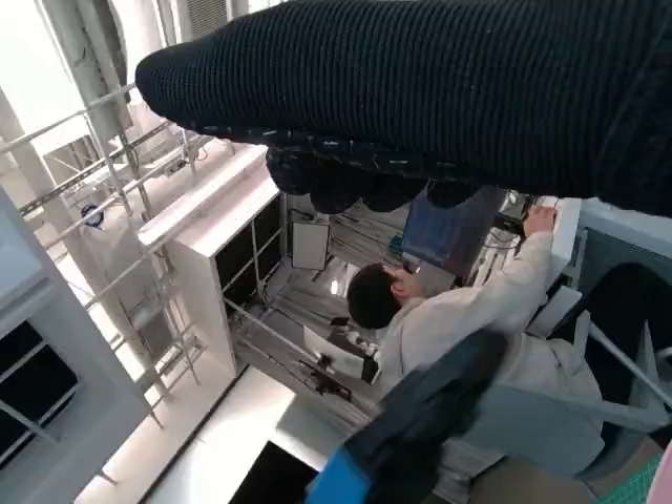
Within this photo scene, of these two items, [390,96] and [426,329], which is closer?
[390,96]

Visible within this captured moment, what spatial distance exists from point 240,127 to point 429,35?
0.037 metres

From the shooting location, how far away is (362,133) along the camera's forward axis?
2.74 inches

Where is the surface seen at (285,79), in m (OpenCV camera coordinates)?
(-0.008, -0.028, 0.070)

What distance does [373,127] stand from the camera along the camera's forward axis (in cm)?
6.8

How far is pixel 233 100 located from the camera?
7.5 cm

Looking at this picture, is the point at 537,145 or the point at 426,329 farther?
the point at 426,329

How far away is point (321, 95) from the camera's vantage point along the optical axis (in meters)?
0.068

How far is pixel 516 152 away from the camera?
62mm

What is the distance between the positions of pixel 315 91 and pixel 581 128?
0.129ft

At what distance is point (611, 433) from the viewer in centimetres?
102.8

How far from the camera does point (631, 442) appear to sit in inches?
40.50

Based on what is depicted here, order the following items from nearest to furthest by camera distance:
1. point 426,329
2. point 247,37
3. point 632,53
point 632,53 → point 247,37 → point 426,329

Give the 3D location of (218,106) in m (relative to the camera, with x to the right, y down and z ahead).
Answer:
(-0.021, -0.026, 0.077)

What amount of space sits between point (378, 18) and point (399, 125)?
0.016 m

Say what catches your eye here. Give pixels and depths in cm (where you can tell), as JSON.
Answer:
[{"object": "person", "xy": [473, 326]}, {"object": "glove", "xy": [441, 95], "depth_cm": 6.2}]

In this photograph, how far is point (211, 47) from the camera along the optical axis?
0.247 feet
